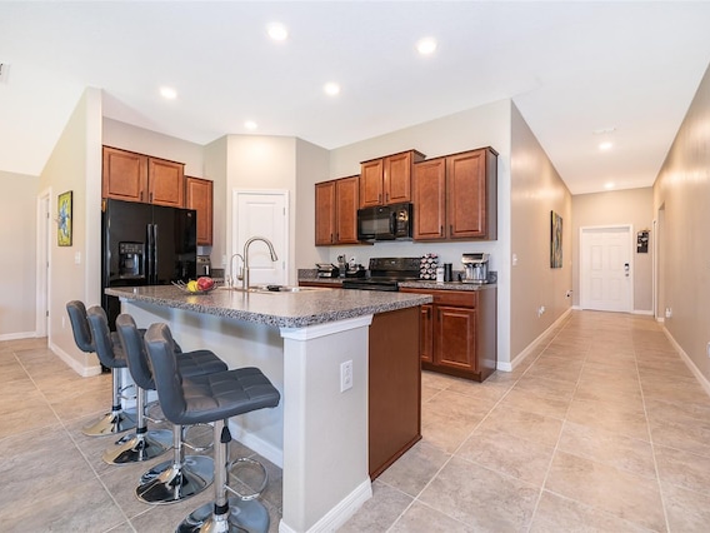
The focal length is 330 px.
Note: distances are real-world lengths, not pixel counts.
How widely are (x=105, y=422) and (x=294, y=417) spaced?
73.6 inches

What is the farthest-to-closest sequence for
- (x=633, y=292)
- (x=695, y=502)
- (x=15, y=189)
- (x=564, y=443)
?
(x=633, y=292)
(x=15, y=189)
(x=564, y=443)
(x=695, y=502)

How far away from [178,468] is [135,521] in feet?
0.86

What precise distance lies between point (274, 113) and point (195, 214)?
5.24 ft

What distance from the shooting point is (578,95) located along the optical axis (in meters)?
3.52

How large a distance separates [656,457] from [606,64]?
312cm

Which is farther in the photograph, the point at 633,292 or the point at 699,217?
the point at 633,292

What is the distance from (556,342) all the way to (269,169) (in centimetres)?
482

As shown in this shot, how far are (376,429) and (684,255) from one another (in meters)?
4.26

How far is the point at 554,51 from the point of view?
9.08ft

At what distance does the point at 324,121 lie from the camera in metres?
4.22

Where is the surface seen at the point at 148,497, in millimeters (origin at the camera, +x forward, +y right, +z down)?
(1580, -991, 1104)

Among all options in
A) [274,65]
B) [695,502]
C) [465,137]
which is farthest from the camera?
[465,137]

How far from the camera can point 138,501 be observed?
1565 millimetres

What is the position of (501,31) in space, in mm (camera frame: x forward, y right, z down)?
(2512, 1105, -1766)

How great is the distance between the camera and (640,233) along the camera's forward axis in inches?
289

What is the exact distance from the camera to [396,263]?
4.41 meters

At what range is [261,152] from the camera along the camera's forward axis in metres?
4.71

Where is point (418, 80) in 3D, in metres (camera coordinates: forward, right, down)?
(3.22, 0.61, -1.79)

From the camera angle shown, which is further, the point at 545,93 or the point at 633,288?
the point at 633,288

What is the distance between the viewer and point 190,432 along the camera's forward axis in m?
2.25

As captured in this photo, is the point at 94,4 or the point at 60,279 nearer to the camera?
the point at 94,4

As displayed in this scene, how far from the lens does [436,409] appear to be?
2.59m
